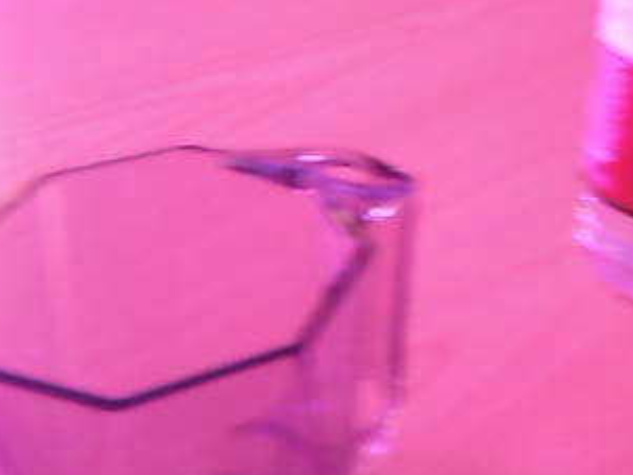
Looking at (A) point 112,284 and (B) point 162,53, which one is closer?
(A) point 112,284

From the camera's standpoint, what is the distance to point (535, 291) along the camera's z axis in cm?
33.4

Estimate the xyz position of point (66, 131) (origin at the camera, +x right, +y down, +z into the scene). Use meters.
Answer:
(-0.109, -0.047, 0.442)

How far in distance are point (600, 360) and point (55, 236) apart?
0.176m

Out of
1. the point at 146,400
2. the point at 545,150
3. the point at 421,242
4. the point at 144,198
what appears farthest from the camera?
the point at 545,150

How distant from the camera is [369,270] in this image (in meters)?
0.192

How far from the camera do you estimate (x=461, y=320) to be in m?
0.324

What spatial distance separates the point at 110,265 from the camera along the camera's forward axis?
230 mm

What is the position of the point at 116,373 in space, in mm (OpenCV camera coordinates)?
(-48, 33, 245)

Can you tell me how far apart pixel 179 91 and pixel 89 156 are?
0.066 meters

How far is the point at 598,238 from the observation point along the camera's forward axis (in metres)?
0.323

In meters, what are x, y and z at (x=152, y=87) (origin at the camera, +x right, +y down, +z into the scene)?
(-0.078, -0.073, 0.474)

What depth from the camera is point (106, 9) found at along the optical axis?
554 mm

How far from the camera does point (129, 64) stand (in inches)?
19.57

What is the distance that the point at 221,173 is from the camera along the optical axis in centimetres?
22.3

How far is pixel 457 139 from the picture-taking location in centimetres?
42.3

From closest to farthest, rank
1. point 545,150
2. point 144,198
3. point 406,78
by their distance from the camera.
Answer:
point 144,198
point 545,150
point 406,78

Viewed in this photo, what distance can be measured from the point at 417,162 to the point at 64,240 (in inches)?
8.48

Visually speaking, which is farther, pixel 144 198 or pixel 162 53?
pixel 162 53

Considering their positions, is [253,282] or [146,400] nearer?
[146,400]

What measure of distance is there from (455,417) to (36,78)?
29.5 cm

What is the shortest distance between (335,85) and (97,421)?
0.328 meters

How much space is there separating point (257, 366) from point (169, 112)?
304mm
